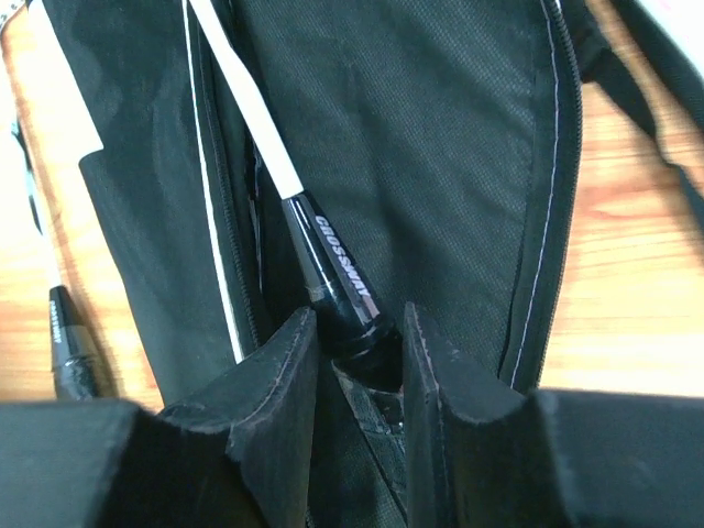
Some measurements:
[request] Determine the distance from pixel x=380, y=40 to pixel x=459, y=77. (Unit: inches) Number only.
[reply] 1.6
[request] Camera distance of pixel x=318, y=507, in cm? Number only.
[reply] 19.8
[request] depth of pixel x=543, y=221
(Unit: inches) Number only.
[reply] 7.5
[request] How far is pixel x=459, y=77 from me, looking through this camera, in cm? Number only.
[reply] 20.3
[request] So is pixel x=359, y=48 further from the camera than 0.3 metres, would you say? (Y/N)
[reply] N
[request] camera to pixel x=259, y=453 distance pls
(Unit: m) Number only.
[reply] 0.072
